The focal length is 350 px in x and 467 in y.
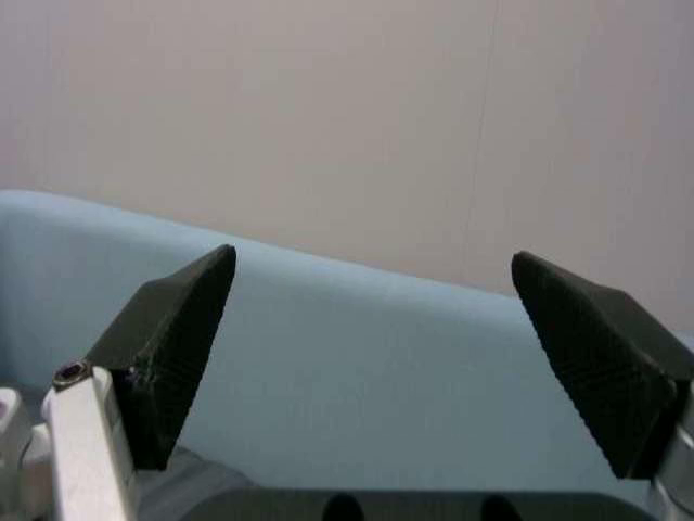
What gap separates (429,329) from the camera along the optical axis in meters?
0.344

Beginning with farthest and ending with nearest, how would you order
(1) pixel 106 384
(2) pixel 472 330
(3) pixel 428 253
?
(3) pixel 428 253 > (2) pixel 472 330 > (1) pixel 106 384

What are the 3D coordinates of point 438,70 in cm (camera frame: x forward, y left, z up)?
(45.2, -12.3, 18.7)

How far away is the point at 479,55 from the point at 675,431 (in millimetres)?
442

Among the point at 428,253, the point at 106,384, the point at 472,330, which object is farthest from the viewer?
the point at 428,253

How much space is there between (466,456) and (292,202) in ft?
1.076

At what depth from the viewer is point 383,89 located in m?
0.469

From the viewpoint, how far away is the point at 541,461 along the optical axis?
12.58 inches

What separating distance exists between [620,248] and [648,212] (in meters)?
0.041

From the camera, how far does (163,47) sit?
546 mm

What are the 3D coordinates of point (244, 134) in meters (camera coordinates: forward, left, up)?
(0.520, 0.147, 0.143)

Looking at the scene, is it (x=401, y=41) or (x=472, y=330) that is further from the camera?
(x=401, y=41)

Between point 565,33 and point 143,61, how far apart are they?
1.972 feet

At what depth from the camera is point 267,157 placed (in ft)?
1.683

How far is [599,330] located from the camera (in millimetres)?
85

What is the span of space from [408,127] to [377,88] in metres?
0.058

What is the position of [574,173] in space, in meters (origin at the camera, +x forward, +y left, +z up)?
(0.418, -0.277, 0.081)

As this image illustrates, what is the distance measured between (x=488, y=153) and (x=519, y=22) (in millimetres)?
124

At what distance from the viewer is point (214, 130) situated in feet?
1.747

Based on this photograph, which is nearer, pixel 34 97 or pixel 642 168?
pixel 642 168

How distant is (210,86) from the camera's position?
0.530 metres

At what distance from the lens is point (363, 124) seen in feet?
1.565
